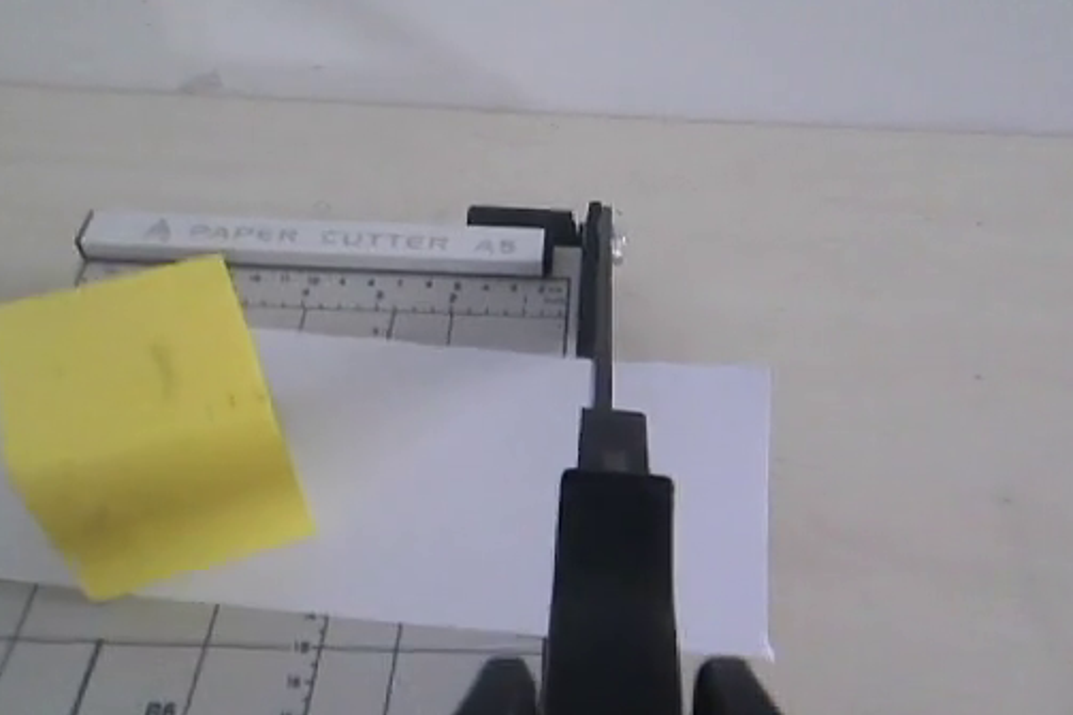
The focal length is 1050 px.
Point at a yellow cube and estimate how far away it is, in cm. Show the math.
Position in the image: (146, 457)
Edge pixels: (93, 284), (182, 570)
Size in pixels = sqrt((182 - 93)^2 + (570 - 284)^2) = 300 px
Actual size: about 8.0 cm
Distance = focal length * actual size / size in pixels = 1050 * 8.0 / 300 = 28.0 cm
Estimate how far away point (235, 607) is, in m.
0.292
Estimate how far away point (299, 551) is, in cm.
30.4
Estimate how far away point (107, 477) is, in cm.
25.6
